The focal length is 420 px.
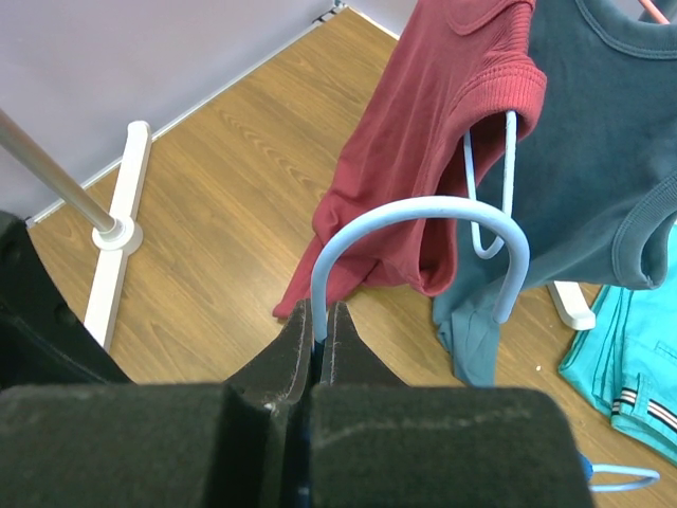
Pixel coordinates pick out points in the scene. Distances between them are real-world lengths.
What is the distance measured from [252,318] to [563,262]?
0.359 m

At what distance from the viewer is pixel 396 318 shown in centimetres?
52.8

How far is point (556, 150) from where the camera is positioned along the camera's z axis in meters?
0.354

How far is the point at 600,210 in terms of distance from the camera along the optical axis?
0.322m

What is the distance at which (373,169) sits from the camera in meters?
0.504

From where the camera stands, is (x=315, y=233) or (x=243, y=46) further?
(x=243, y=46)

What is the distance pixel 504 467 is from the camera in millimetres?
30

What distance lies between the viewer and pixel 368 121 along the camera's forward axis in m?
0.521

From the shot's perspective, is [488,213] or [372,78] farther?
[372,78]

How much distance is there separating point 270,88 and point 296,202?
22.4 centimetres

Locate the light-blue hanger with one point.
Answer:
(423, 212)

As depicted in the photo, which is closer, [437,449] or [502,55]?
[437,449]

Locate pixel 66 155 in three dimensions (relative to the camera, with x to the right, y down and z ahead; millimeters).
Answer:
(-400, -147, 597)

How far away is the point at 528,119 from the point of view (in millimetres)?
171

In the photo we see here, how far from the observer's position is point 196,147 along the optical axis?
2.093 feet

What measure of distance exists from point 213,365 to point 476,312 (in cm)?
32.6

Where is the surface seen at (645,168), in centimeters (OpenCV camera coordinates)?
(20.7, -5.9, 27.8)

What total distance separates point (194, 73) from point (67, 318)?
2.041 ft
